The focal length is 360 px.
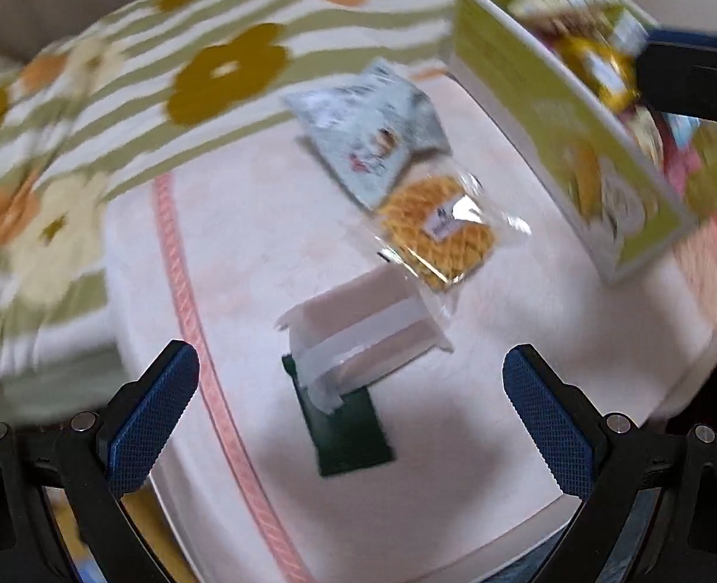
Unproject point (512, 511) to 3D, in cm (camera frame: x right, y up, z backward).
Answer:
(11.7, -17.4, -22.4)

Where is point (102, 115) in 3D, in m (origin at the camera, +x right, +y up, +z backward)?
(-0.567, 0.364, -0.579)

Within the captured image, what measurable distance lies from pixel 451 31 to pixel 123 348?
446mm

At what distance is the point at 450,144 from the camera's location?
0.323 m

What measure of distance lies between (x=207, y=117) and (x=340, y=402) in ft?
1.779

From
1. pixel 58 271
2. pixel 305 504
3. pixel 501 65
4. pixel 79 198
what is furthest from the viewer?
pixel 79 198

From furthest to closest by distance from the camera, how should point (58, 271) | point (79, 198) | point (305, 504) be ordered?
point (79, 198) > point (58, 271) > point (305, 504)

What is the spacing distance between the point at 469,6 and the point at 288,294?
31.2 centimetres

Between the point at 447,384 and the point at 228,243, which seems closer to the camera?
the point at 447,384

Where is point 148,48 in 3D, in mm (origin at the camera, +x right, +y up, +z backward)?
(-544, 600, -652)

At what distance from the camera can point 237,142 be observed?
329 millimetres

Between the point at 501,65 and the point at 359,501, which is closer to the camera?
the point at 359,501

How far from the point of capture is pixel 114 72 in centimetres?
62.7

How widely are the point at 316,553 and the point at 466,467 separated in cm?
12.9

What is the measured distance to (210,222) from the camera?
296mm

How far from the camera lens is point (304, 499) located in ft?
0.762

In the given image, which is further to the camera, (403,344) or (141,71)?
(141,71)

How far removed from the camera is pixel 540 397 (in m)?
0.084

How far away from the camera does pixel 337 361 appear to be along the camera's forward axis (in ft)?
0.754

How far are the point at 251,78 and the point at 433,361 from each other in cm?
58.3

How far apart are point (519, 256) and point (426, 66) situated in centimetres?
49.9

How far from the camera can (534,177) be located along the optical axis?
1.029 feet

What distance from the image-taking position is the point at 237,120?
0.521 m
